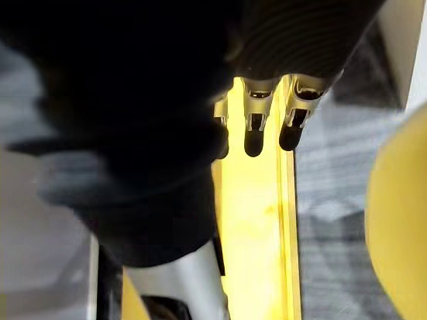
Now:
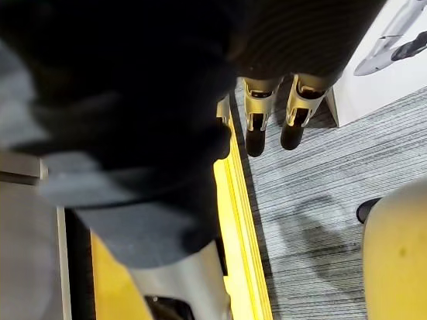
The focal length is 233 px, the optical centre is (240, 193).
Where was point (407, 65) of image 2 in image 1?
out of view
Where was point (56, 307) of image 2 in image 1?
[86, 251]
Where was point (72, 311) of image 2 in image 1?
[100, 256]
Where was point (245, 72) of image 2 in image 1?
on the gripper
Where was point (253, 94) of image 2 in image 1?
on the gripper
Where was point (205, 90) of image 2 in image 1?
on the gripper
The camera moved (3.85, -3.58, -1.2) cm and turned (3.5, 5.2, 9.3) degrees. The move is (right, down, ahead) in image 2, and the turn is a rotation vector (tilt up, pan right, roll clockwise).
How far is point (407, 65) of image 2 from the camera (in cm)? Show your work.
Same point in image 1: out of view, so can't triangulate
Depth ≈ 39.7 cm
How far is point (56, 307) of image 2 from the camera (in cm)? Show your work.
Same point in image 1: (86, 251)
Lens distortion: small
Corrected for the turn = (86, 251) rotated by (-3.5, -5.2, -9.3) degrees = (64, 299)
Disparity in x = 64 - 56 = 8 px, too small to triangulate
Depth ≈ 75.1 cm
